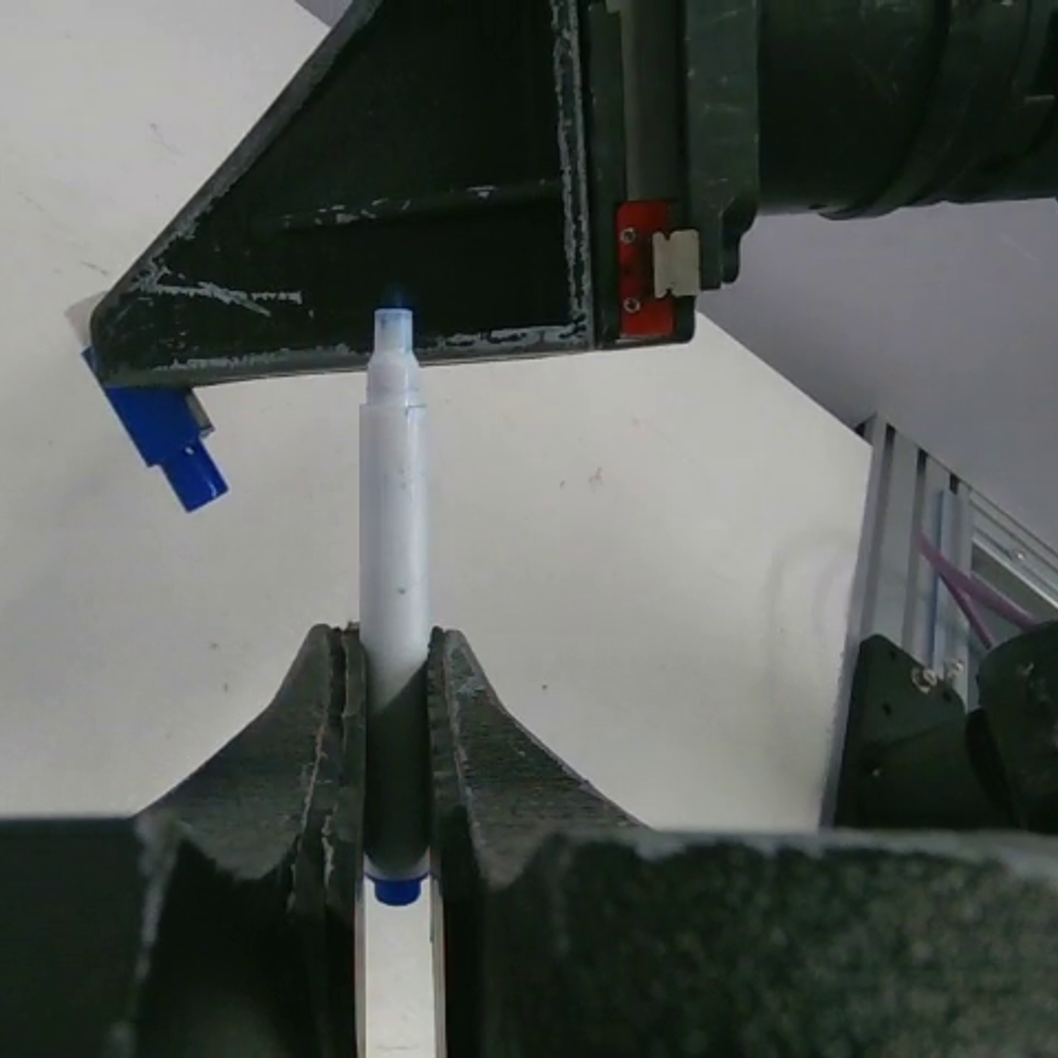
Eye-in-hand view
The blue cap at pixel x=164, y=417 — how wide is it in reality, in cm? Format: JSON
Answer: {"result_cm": 1.3}
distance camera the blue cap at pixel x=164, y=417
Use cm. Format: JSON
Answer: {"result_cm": 16.7}
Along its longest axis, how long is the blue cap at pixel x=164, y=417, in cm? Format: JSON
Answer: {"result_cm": 2.2}
